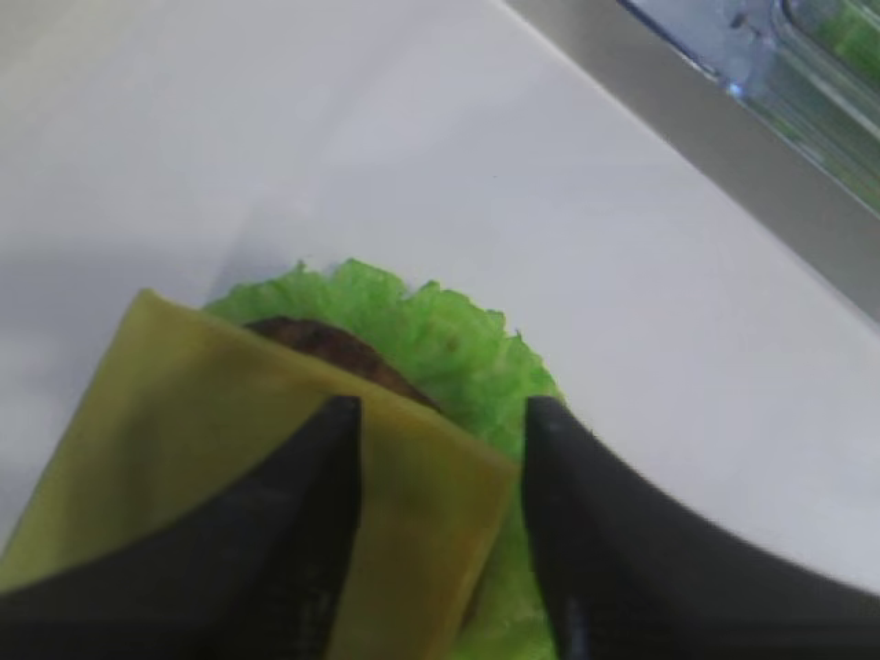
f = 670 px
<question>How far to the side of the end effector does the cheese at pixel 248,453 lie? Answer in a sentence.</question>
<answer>The side offset from the fingertips to the cheese at pixel 248,453 works out to 0.040 m to the left.</answer>
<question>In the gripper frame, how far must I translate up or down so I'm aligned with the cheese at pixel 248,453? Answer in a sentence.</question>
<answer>The TCP, moving up or down in the tool frame to center on the cheese at pixel 248,453, needs to go 0.011 m down.</answer>
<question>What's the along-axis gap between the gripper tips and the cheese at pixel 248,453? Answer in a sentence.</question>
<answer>In the pointing direction, the distance still to close between the jaws and the cheese at pixel 248,453 is 0.016 m.</answer>
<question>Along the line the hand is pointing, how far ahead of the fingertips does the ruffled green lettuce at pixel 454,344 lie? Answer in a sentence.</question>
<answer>To be level with the ruffled green lettuce at pixel 454,344, the gripper must still advance 0.045 m.</answer>
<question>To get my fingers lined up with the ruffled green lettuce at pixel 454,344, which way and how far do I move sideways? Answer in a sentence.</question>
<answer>For the fingers to line up with the ruffled green lettuce at pixel 454,344, the hand should shift 0.003 m to the right.</answer>
